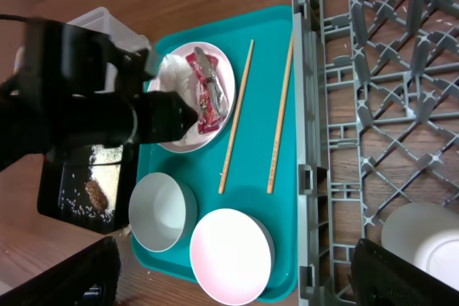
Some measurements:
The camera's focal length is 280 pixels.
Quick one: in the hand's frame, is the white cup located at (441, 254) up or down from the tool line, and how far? 6.7 centimetres down
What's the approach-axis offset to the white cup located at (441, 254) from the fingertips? 6.7 centimetres
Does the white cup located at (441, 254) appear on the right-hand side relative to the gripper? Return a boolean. true
